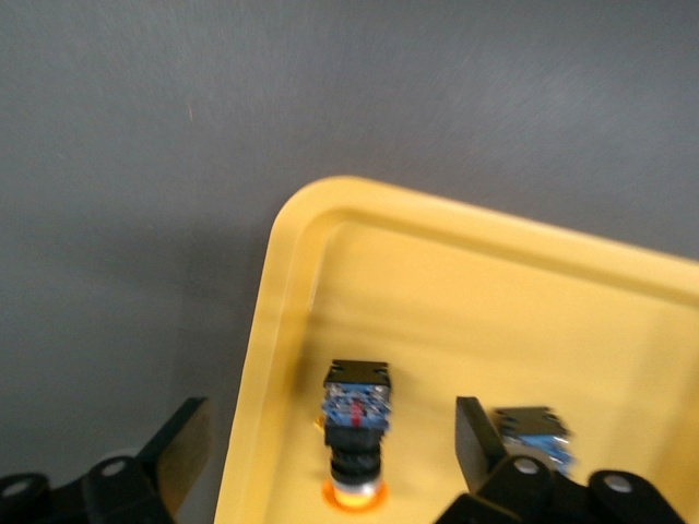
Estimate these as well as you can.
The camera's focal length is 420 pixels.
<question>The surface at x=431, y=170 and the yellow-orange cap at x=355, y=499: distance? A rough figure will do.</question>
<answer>Around 183 millimeters.</answer>
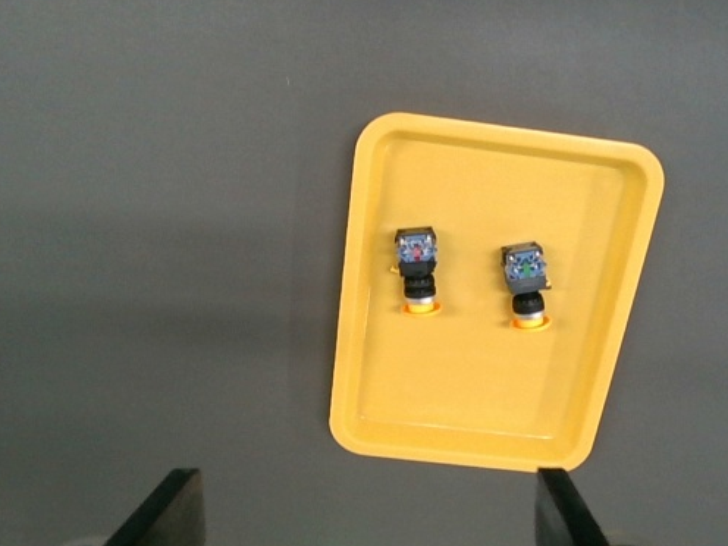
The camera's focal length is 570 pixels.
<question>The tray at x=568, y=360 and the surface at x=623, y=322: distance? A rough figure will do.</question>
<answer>Around 70 millimeters.</answer>
